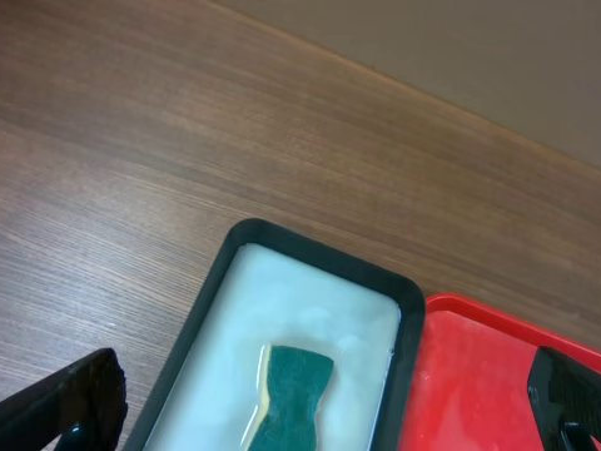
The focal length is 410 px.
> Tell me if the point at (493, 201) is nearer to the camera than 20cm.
No.
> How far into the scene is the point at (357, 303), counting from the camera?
Approx. 38.5cm.
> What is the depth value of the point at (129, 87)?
Approx. 45.4cm.
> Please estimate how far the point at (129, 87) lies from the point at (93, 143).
Approx. 8.1cm.
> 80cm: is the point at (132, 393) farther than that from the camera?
No.
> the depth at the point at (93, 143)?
Approx. 41.7cm.
